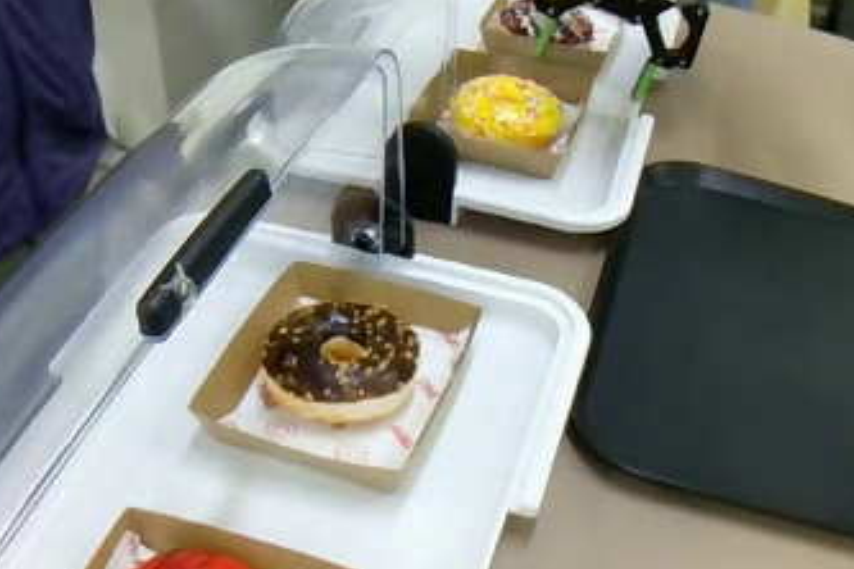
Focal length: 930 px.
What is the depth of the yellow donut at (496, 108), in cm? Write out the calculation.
Physical size ≈ 9.3 cm
Opposite edges: (451, 99), (562, 119)
Apparent size = √((562 - 451)² + (119 - 99)²) = 113 px
Distance from the camera = focal length × physical size / apparent size = 930 × 9.3 / 113 = 76.5 cm
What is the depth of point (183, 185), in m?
0.394
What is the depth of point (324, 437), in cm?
52.7
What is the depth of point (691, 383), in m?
0.578
